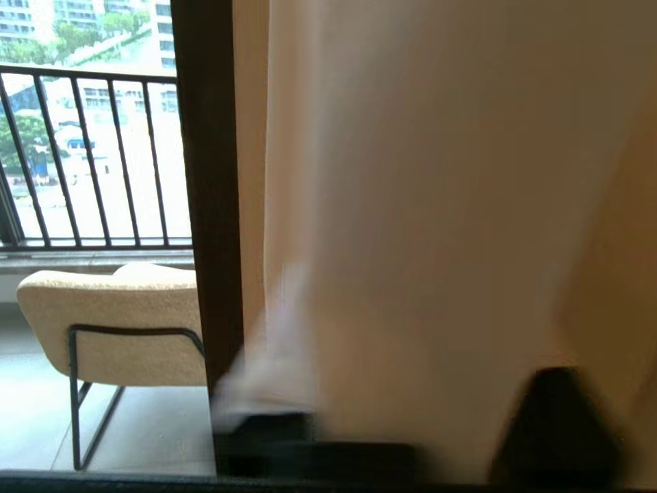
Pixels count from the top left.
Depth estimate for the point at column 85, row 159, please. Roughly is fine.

1.84 meters

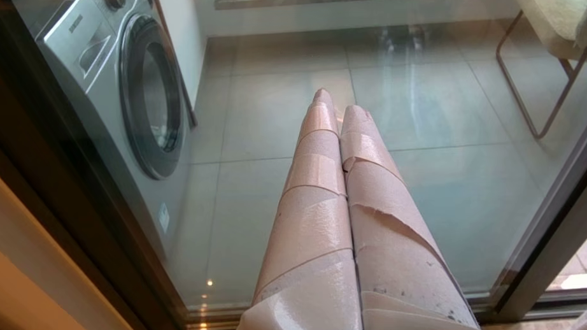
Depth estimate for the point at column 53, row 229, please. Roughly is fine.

0.55 meters

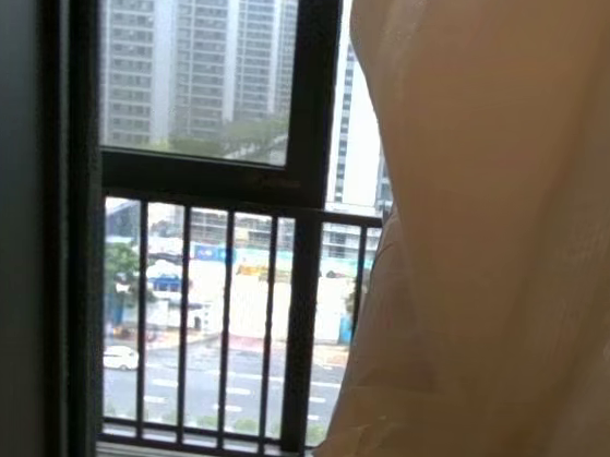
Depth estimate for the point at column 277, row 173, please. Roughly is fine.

1.84 meters

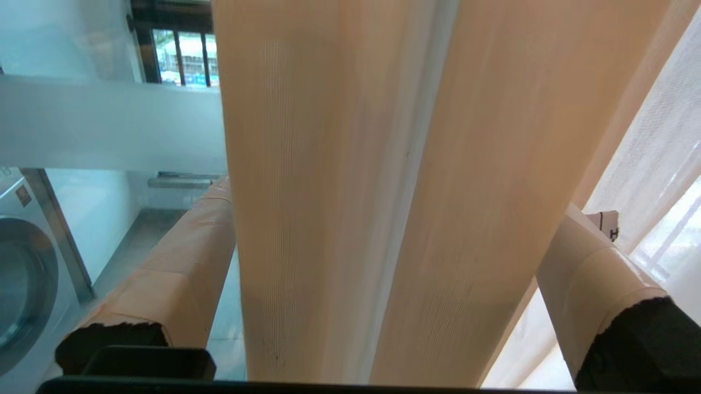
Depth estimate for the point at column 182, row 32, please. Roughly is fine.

1.58 meters

